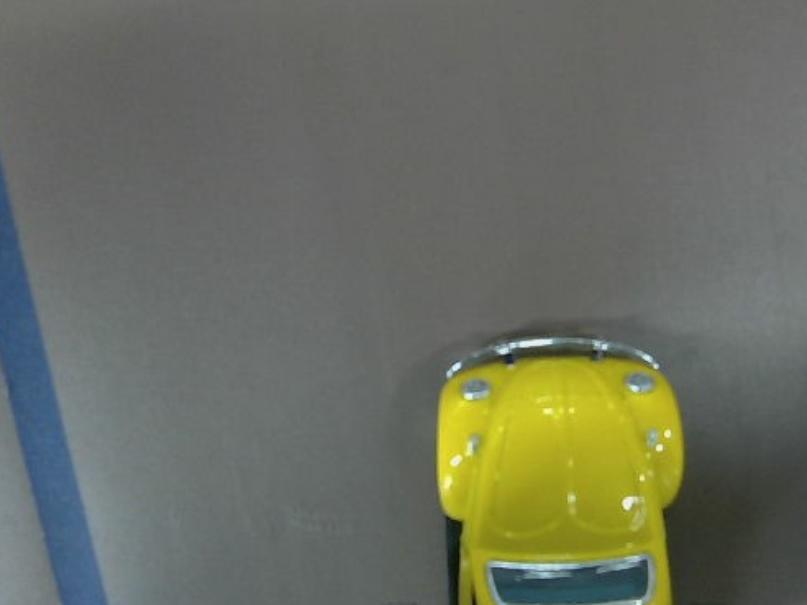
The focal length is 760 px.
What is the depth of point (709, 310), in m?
0.17
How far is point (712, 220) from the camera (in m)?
0.16
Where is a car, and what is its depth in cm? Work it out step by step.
Position in the image: (558, 438)
Opposite edges: (448, 550), (666, 550)
Span in the image = 666 − 448 = 218 px
Real span ≈ 4.5 cm
Depth = focal length × real span / span in the image = 760 × 4.5 / 218 = 15.7 cm
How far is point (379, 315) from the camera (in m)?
0.16
